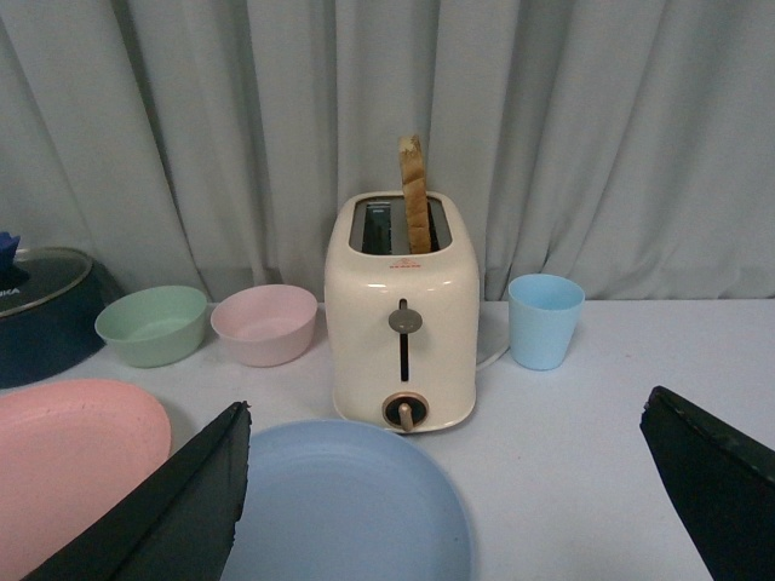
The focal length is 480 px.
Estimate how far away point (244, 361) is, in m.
0.526
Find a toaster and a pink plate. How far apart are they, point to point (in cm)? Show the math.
Toaster: pixel (402, 309), depth ≈ 36.0 cm
Pink plate: pixel (81, 441), depth ≈ 43.7 cm
Gap in the image plane ≈ 31.6 cm
Depth gap = 43.7 − 36.0 = 7.7 cm
Total distance = √(gap in the image plane² + depth gap²) = √(31.6² + 7.7²) = 32.5 cm
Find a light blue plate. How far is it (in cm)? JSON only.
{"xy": [348, 501], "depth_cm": 37.8}
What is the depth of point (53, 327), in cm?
50.7
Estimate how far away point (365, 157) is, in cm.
53.3
